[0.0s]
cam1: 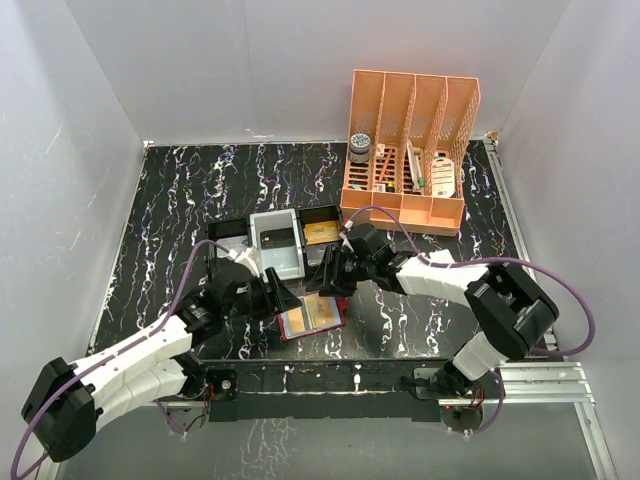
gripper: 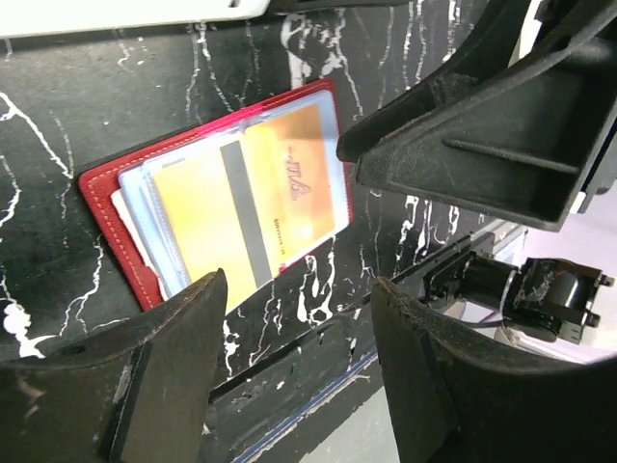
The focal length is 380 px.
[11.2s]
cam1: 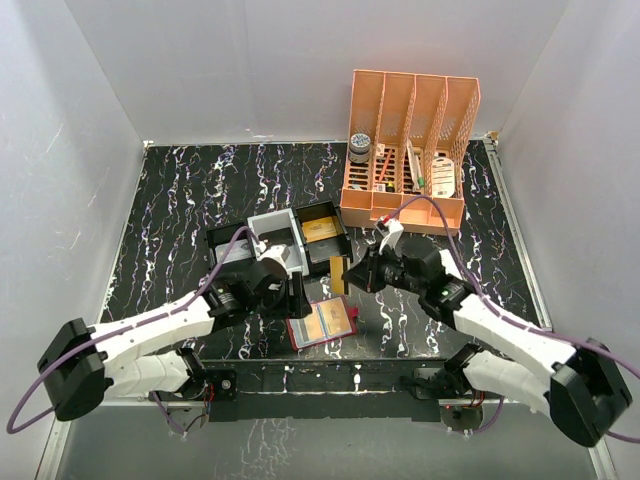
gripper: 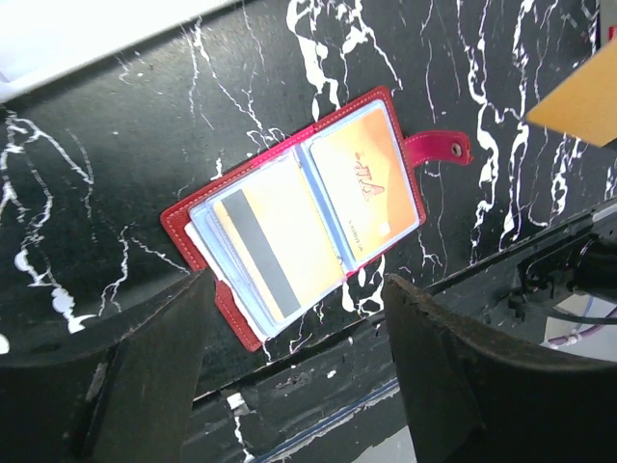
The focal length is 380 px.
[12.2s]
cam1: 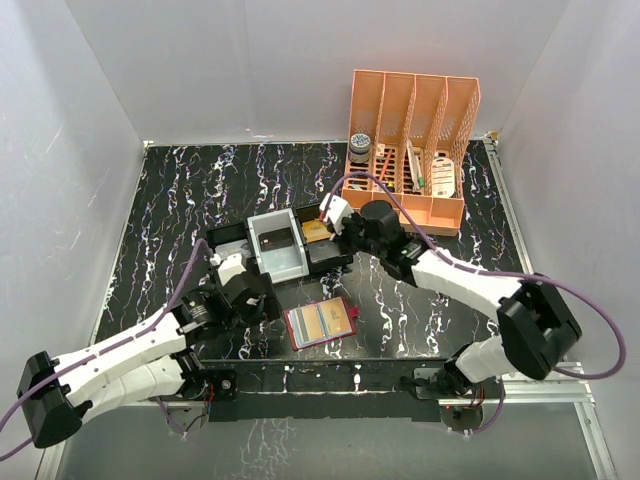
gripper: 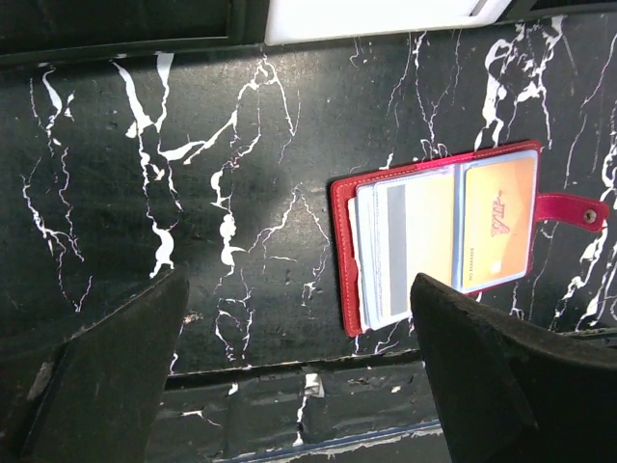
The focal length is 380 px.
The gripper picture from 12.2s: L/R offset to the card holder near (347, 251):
Right: 1.1 in.
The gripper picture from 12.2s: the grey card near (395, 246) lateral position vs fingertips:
Right: 2.3 in.
